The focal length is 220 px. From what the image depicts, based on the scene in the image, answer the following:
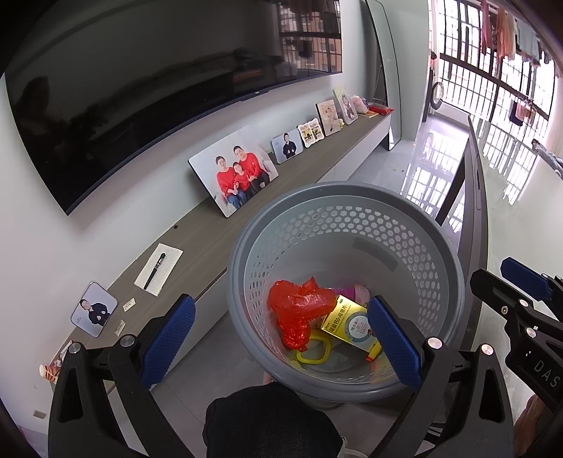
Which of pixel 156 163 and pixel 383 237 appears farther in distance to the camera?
pixel 156 163

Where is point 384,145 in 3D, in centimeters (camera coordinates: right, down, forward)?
(94.0, -82.3, 169.3)

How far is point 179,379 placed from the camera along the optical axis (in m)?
0.680

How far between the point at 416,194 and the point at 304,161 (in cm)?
95.1

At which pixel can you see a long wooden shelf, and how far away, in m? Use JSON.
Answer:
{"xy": [225, 233], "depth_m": 0.689}

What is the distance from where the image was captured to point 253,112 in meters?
0.783

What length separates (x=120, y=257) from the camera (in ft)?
1.952

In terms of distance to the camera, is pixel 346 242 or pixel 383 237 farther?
pixel 346 242

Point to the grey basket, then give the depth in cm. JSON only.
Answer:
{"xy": [436, 254], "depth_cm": 21.7}

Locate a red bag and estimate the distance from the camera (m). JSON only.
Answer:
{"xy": [296, 310], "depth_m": 0.269}

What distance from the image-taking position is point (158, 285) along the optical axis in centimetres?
57.7

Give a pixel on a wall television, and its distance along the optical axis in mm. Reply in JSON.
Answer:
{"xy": [148, 88], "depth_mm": 375}

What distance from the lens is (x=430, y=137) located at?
6.341 ft

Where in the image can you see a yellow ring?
(313, 356)

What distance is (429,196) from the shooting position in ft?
4.268

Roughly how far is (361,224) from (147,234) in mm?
691

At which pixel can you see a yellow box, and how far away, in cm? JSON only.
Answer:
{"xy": [348, 322], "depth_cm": 31.4}

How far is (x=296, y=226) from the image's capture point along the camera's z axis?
1.013 ft

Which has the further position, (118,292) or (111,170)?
(118,292)

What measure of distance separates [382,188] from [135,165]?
65.4 centimetres

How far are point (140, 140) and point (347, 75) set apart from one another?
1407 millimetres

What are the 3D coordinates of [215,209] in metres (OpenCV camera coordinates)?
(-0.245, -0.096, 0.768)

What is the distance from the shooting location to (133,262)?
0.640 metres
